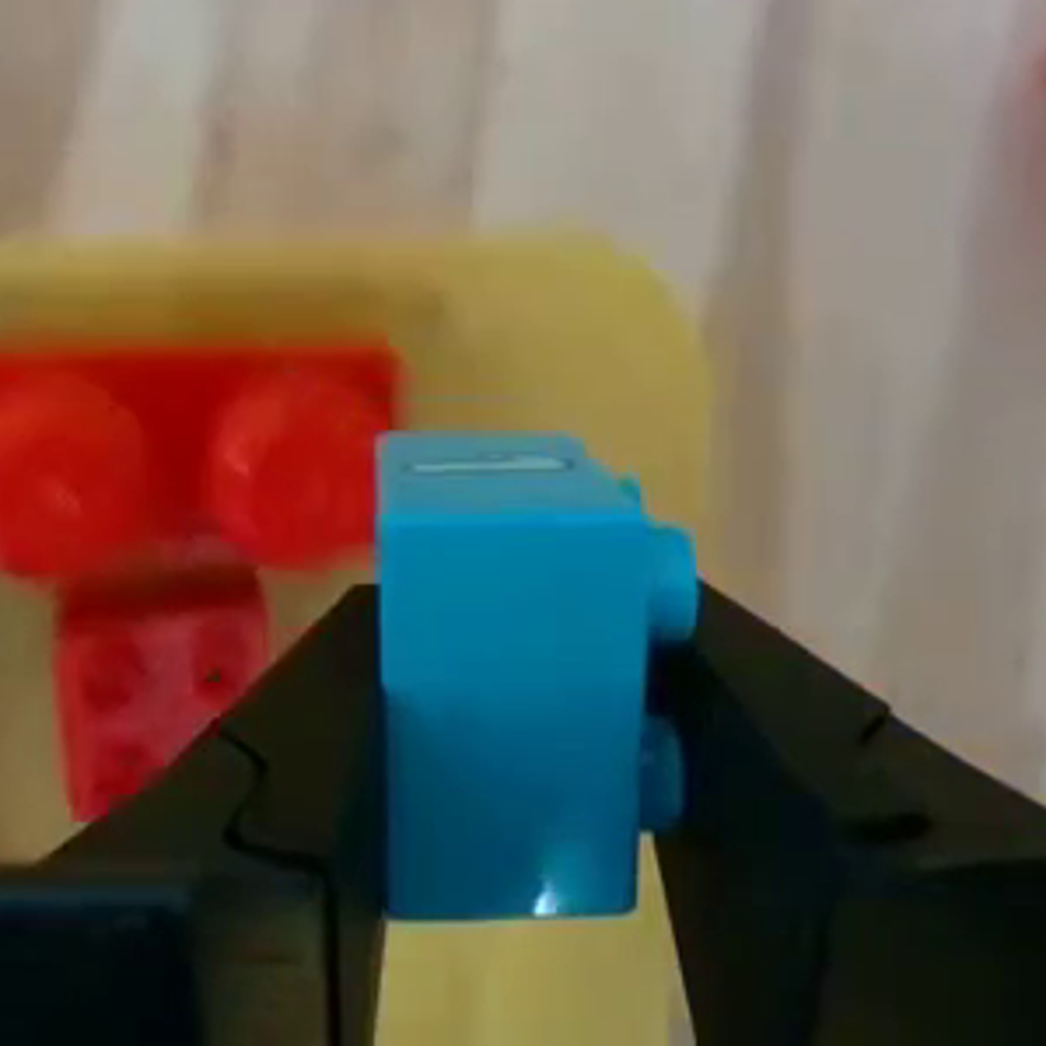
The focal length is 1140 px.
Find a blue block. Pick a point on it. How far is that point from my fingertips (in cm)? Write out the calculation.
Where the fingertips would meet: pixel (503, 626), depth ≈ 11.0 cm
Blue block: pixel (512, 666), depth ≈ 8.1 cm
Forward = object depth - fingertip depth = 8.1 - 11.0 = -2.9 cm
Right of the fingertips ≈ -0.2 cm
Down from the fingertips ≈ -0.2 cm
Distance = √(forward² + right² + down²) = √((-2.9)² + (-0.2)² + (-0.2)²) = 2.9 cm
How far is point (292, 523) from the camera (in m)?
0.149
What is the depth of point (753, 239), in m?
0.192
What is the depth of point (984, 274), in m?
0.201
